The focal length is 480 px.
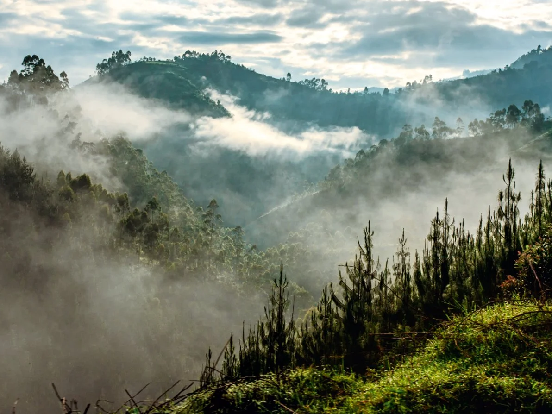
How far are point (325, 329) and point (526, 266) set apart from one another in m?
3.05

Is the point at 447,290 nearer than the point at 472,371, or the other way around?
the point at 472,371

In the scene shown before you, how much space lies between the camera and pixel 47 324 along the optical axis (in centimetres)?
7439

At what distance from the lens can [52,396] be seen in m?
64.8

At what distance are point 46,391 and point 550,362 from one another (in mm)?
76535

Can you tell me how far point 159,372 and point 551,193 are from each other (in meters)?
72.8

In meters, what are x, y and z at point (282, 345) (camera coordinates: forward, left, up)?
(5.99, -0.08, -1.75)

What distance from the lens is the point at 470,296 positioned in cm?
694

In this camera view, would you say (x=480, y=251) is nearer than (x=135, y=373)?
Yes

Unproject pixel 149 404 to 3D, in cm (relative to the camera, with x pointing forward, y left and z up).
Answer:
(314, 84, -131)

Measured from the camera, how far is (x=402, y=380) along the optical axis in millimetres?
3254

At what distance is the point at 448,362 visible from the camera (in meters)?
3.55

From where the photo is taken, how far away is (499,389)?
305 cm

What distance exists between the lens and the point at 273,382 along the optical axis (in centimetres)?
330

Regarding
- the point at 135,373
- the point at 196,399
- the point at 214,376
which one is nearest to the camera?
the point at 196,399

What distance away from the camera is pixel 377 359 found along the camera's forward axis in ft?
14.6

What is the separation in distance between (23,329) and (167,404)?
80094 millimetres

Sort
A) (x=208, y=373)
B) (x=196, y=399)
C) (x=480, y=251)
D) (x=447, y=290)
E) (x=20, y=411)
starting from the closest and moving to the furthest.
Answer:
1. (x=196, y=399)
2. (x=208, y=373)
3. (x=447, y=290)
4. (x=480, y=251)
5. (x=20, y=411)

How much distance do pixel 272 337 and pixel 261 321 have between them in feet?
4.76

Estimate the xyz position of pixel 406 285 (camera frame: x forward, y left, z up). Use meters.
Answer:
(8.52, -2.34, -1.41)

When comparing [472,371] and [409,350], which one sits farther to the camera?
[409,350]

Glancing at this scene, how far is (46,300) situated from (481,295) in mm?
83042

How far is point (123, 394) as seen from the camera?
224ft
